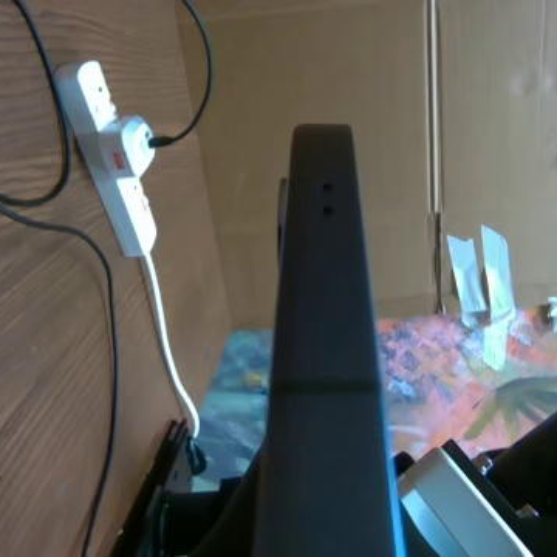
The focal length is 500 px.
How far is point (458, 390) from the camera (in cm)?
117.7
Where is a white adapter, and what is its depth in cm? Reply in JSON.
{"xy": [112, 138], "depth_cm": 47.5}
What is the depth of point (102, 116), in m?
0.487
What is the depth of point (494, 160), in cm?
96.9
